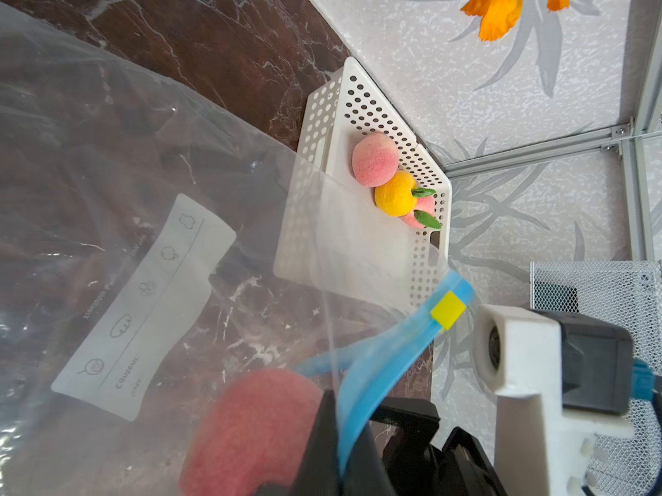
[request] distance camera the spot at pixel 606,18
[reply] 38.9 cm.
[request] If you stretched a string from the spot at pixel 372,120 straight to the spot at pixel 606,18, how long would it be?
[reply] 37.0 cm.
[request] Let me know the depth of the spot at pixel 70,435.
[reply] 20.8 cm.
[request] How far from the spot at pixel 519,196 is the spot at pixel 263,63?
[reply] 66.1 cm.
[request] Tell me the distance from the viewpoint to the spot at pixel 154,420.
[reply] 24.5 cm.
[request] How much distance separates the camera from the spot at pixel 18,81?
[reply] 19.0 cm.
